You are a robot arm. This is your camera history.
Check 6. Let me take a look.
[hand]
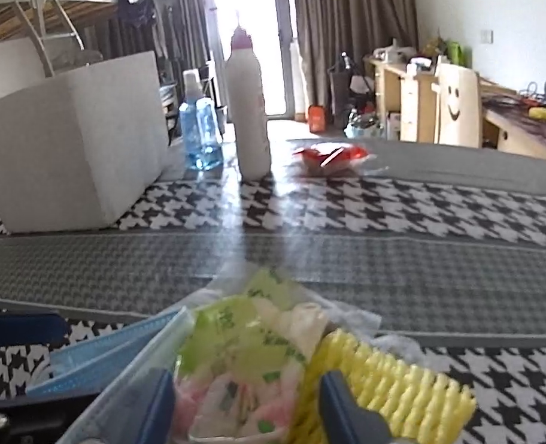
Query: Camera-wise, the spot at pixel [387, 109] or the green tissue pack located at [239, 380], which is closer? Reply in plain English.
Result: The green tissue pack located at [239, 380], by the look of it.
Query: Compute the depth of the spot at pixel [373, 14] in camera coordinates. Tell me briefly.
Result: About 320.9 cm from the camera.
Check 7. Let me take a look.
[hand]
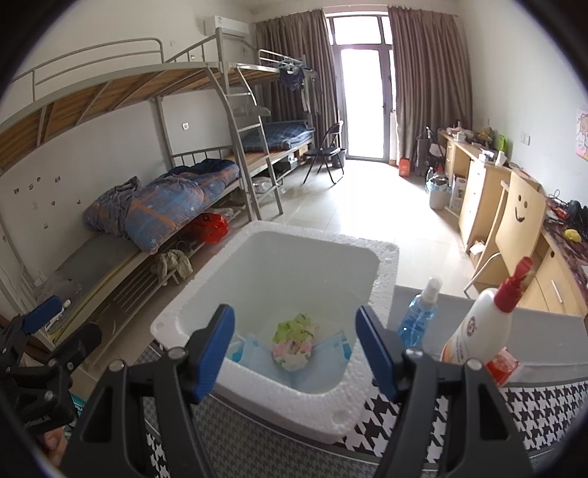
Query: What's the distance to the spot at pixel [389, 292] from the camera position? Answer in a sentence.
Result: Its depth is about 16.5 cm.
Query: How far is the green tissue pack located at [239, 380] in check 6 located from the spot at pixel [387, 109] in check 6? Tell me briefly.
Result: Looks like 271.3 cm.
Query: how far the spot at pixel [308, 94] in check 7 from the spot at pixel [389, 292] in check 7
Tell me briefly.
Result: About 346.8 cm, straight-line.
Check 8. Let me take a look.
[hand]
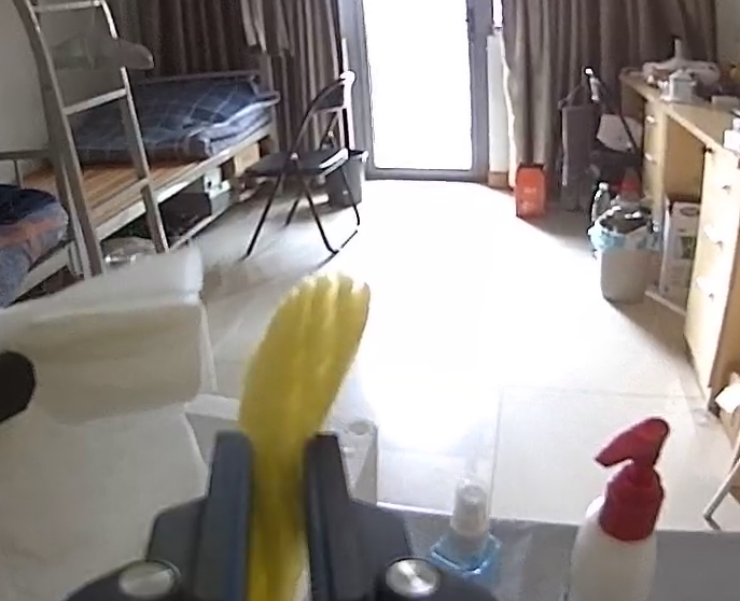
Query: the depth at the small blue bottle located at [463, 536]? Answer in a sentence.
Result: It's roughly 33.0 cm from the lens.
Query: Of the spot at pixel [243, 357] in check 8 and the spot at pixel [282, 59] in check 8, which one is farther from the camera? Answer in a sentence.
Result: The more distant is the spot at pixel [282, 59] in check 8.
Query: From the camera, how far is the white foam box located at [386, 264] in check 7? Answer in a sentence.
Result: I'd say 19.0 cm.
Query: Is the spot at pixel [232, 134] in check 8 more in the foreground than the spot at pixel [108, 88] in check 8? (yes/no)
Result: no
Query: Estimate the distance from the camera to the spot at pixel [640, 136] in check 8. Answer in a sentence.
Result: The spot at pixel [640, 136] in check 8 sits about 281.7 cm away.
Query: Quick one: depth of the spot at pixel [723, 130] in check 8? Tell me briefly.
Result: About 181.4 cm from the camera.
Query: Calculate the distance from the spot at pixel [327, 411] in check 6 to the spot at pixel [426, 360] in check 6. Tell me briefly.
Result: Straight line: 11.1 cm.
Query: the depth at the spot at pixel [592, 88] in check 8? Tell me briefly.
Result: 287.6 cm.
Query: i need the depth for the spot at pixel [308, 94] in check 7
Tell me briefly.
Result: 273.3 cm, roughly.
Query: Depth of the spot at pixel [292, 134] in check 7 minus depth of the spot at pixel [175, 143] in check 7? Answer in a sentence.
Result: That's about 77.3 cm.
